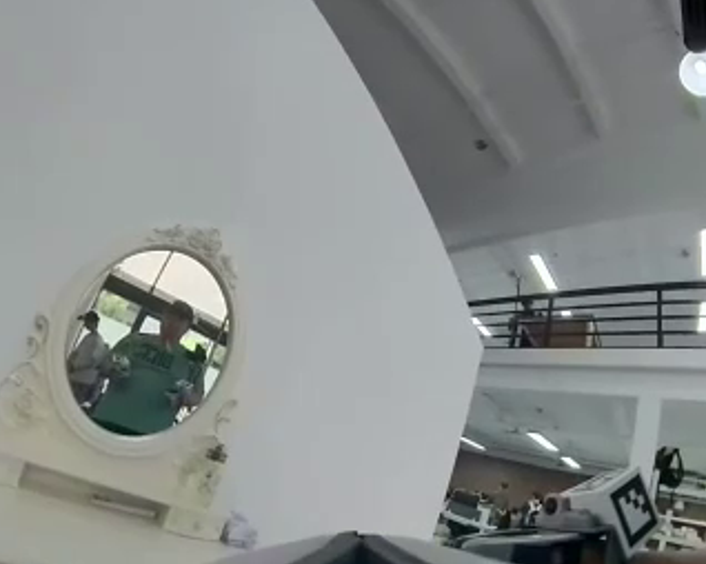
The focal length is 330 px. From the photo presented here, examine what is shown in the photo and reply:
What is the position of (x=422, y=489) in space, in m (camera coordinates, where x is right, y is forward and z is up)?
(0.378, 1.506, -1.077)

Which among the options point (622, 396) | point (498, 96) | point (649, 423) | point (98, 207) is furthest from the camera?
point (498, 96)

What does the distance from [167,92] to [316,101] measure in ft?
2.07

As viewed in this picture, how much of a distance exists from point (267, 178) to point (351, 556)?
126.7cm

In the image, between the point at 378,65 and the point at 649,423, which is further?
the point at 378,65

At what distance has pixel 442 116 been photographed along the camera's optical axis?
195.15 inches

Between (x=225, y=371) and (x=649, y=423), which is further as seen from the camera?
(x=649, y=423)

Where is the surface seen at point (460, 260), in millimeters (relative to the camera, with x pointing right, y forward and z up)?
(1952, 6072, 427)

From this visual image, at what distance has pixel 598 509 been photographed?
8.03 inches

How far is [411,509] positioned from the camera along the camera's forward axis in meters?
1.43

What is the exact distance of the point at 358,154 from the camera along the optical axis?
5.172 feet

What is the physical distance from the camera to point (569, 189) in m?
4.69

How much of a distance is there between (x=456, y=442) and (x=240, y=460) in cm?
135.1

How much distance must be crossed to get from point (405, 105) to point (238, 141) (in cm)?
461.0

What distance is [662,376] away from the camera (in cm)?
245.5

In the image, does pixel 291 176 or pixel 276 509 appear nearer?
pixel 276 509

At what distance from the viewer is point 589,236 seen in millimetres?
4826

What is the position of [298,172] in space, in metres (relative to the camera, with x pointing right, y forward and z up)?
(-0.207, 1.315, 0.429)

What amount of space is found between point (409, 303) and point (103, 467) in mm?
1403

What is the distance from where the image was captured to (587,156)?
4.39m

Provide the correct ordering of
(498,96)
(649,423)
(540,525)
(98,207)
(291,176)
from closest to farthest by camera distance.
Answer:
(540,525) < (98,207) < (291,176) < (649,423) < (498,96)

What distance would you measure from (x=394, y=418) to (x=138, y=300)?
1139 mm

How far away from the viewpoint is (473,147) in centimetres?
503.5
